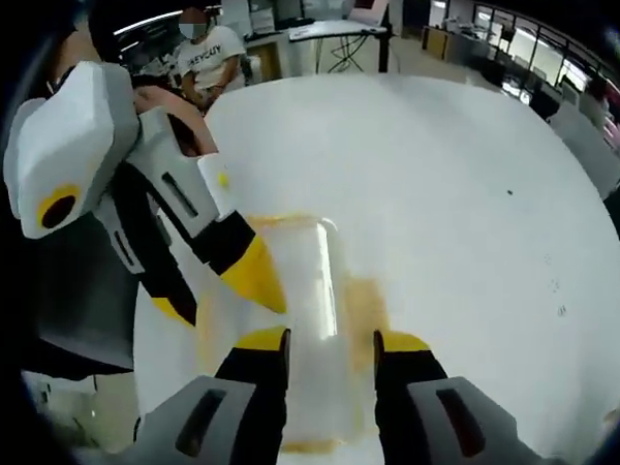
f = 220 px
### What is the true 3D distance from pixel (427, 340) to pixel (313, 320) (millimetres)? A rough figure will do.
115 mm

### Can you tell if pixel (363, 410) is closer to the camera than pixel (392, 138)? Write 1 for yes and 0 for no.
1

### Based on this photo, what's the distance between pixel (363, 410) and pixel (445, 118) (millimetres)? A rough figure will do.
518 mm

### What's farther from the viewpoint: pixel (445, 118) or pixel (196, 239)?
pixel (445, 118)

